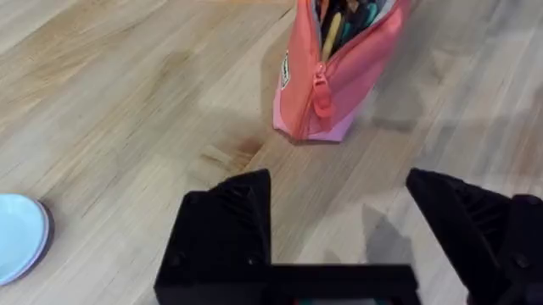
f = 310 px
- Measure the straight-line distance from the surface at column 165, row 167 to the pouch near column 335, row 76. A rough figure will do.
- The distance is about 19 cm.
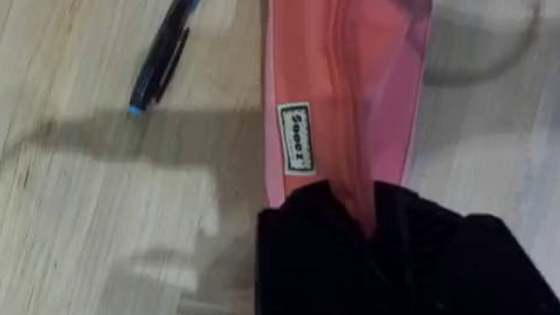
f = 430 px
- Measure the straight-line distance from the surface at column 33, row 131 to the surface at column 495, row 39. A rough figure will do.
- The distance is about 28 cm.
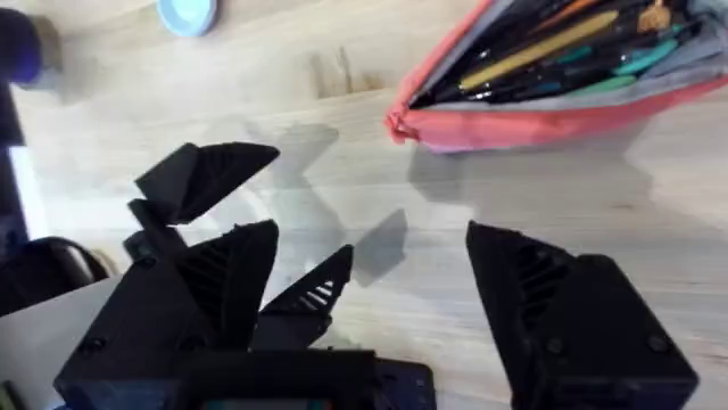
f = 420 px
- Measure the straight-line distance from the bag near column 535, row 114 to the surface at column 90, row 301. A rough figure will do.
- The distance is about 30 cm.
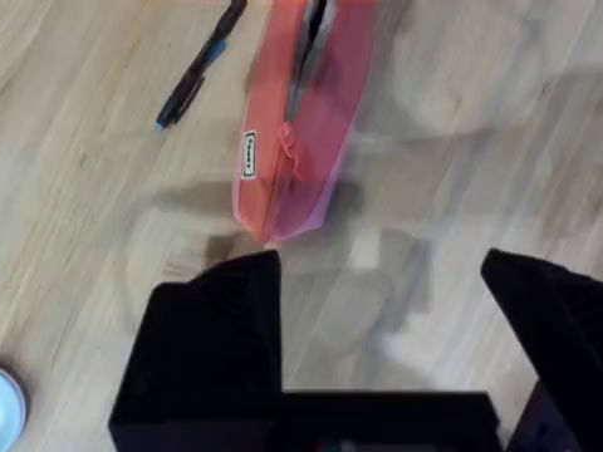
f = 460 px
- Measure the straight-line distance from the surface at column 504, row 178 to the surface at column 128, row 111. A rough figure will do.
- The distance is about 33 cm.
